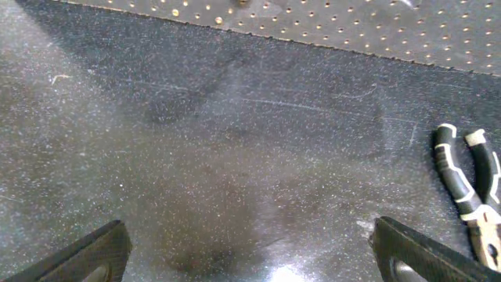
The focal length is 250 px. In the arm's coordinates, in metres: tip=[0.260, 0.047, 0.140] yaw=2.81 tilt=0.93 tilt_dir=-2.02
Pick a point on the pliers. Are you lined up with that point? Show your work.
Pliers: pixel (477, 200)
Where the gripper would land if lowered straight down: (228, 250)
Offset right in the image ≈ 0.228 m
Offset up in the image ≈ 0.053 m
Image right, in the arm's axes = (cos(yaw), sin(yaw)) = (cos(2.81), sin(2.81)) = (-0.946, 0.326)
Image up, in the arm's axes = (-sin(yaw), cos(yaw)) = (-0.326, -0.946)
Move = offset right × image right + offset up × image up = 0.228 × (-0.946, 0.326) + 0.053 × (-0.326, -0.946) = (-0.233, 0.024) m
New position = tip + move = (0.260, 0.047) + (-0.233, 0.024) = (0.027, 0.071) m
Length of the move = √((-0.233)² + 0.024²) = 0.234 m
Lined up (within 0.02 m)? 0.234 ≥ 0.02, so no
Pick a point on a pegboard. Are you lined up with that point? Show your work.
Pegboard: pixel (441, 32)
Where the gripper would land if lowered straight down: (228, 250)
Offset right in the image ≈ 0.218 m
Offset up in the image ≈ 0.231 m
Image right, in the arm's axes = (cos(yaw), sin(yaw)) = (cos(2.81), sin(2.81)) = (-0.946, 0.326)
Image up, in the arm's axes = (-sin(yaw), cos(yaw)) = (-0.326, -0.946)
Move = offset right × image right + offset up × image up = 0.218 × (-0.946, 0.326) + 0.231 × (-0.326, -0.946) = (-0.282, -0.147) m
New position = tip + move = (0.260, 0.047) + (-0.282, -0.147) = (-0.022, -0.100) m
Length of the move = √((-0.282)² + (-0.147)²) = 0.318 m
Lined up (within 0.02 m)? 0.318 ≥ 0.02, so no
